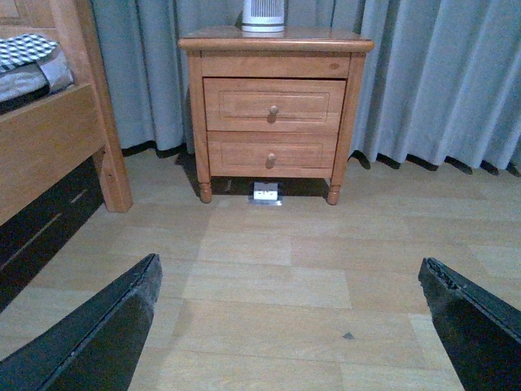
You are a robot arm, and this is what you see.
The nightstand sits 0.886 meters from the camera.
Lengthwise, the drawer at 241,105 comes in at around 0.375 meters.
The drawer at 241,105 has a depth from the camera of 0.899 meters.
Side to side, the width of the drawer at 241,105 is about 0.141 meters.
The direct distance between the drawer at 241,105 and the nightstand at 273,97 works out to 0.092 meters.
